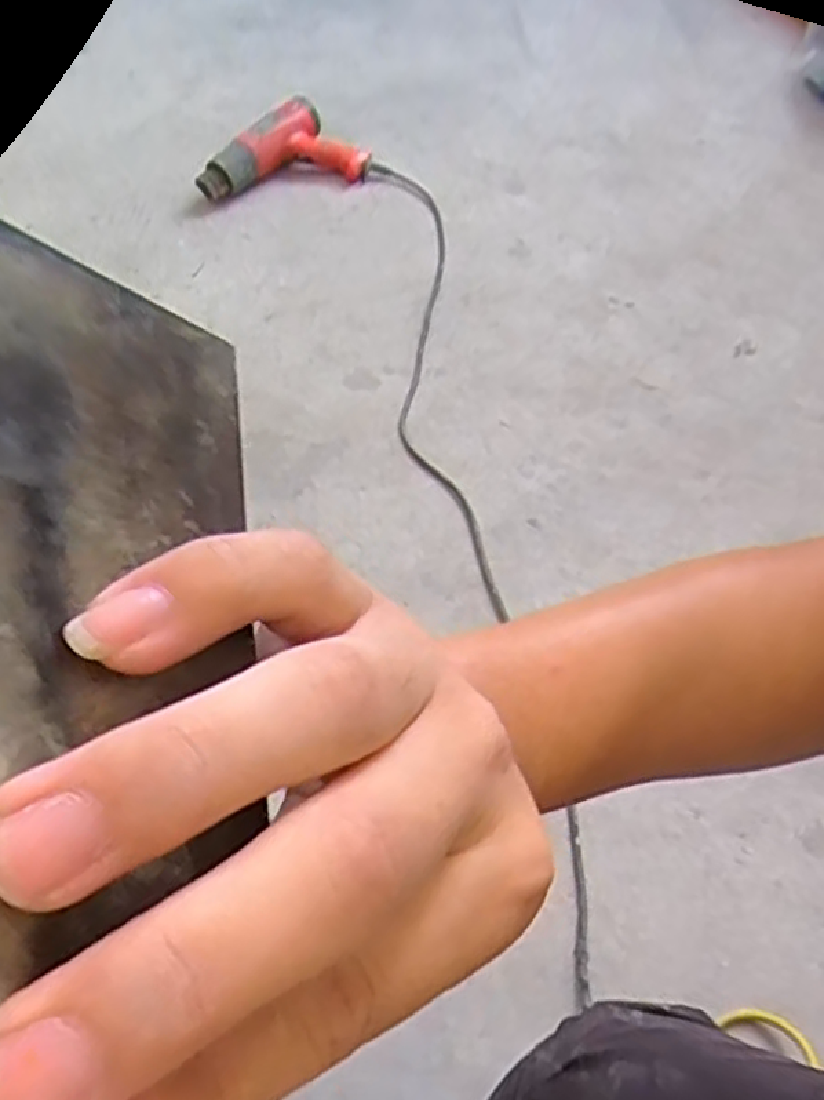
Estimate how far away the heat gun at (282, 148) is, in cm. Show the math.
Edge pixels: (194, 182), (371, 155)
Actual span ≈ 29.1 cm
Span in the image = √((371 − 194)² + (182 − 155)²) = 179 px
Focal length ≈ 880 px
Depth = focal length × actual span / span in the image = 880 × 29.1 / 179 = 143.1 cm
